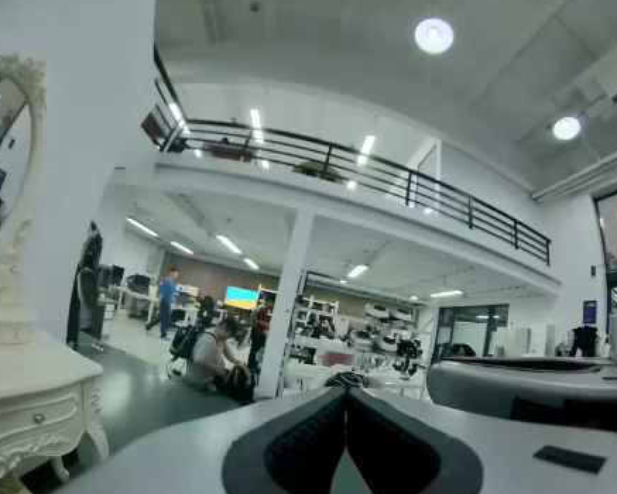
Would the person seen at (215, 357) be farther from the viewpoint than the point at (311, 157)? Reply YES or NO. NO
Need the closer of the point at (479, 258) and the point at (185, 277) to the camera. the point at (479, 258)
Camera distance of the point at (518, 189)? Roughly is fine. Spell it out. three hundred sixty-six centimetres
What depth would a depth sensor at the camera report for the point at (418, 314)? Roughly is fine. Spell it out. four hundred fifty-seven centimetres
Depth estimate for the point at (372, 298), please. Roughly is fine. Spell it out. five hundred twenty centimetres
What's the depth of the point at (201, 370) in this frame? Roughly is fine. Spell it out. two hundred centimetres
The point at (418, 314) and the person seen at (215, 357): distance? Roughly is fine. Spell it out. four hundred fifty-one centimetres
